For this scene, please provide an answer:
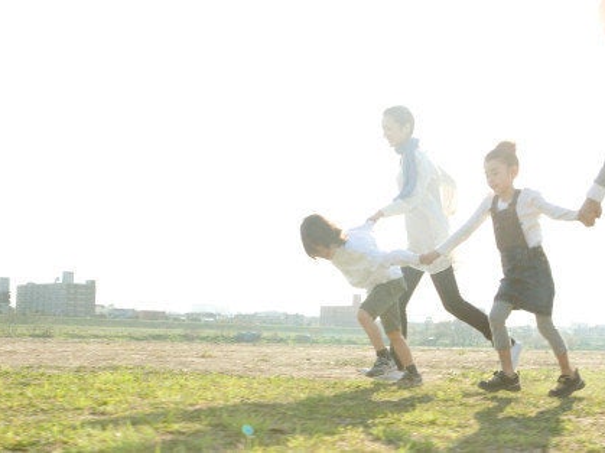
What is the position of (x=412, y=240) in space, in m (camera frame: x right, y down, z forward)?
(1.13, 0.14, 7.81)

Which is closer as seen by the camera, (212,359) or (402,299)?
(402,299)

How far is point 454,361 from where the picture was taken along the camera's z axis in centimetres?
1743

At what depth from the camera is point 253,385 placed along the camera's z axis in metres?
6.59

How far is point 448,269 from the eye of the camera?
298 inches

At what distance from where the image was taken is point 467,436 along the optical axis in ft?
13.2

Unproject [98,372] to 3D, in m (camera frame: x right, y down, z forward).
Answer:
(-2.24, 1.61, 8.44)

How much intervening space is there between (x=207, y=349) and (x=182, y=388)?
13868 millimetres

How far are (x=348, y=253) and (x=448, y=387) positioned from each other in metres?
1.50

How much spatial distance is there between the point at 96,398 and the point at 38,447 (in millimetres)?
1833

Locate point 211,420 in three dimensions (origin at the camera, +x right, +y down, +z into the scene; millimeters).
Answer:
(-514, 1099, 4323)

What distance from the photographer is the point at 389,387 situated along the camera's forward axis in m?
6.61

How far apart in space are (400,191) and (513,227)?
5.99ft

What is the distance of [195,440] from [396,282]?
3756 mm

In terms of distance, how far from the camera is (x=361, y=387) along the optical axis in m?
6.61

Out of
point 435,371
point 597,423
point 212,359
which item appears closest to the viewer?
point 597,423

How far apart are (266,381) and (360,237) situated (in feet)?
5.26

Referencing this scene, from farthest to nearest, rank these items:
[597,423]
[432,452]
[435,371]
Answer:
[435,371] → [597,423] → [432,452]

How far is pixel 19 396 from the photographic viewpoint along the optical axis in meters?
5.59

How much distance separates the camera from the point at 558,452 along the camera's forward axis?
357 cm

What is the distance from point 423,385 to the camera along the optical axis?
6.90 m

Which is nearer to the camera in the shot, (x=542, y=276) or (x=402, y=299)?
(x=542, y=276)

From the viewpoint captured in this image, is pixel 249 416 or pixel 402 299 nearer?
pixel 249 416
